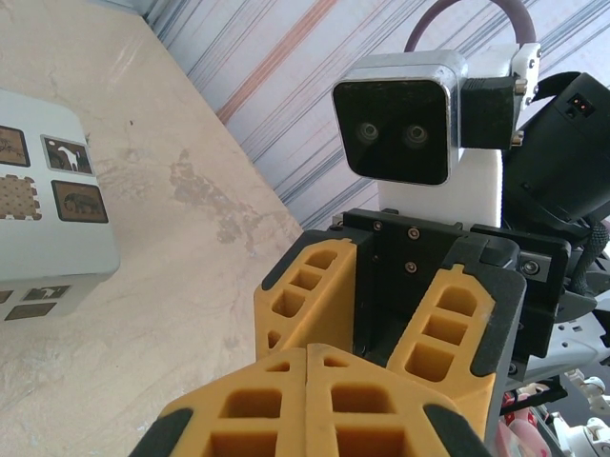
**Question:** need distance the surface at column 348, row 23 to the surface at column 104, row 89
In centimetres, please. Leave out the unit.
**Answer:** 42.3

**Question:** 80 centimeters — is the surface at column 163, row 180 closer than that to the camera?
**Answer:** Yes

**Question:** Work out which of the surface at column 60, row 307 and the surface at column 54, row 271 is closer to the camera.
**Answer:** surface at column 54, row 271

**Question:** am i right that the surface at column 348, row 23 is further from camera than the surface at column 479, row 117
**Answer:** Yes

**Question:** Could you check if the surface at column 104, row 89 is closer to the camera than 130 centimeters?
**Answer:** Yes

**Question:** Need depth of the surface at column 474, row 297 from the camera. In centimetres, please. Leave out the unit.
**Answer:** 10.3

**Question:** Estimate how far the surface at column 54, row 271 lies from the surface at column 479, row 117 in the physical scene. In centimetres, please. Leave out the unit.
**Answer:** 28.1

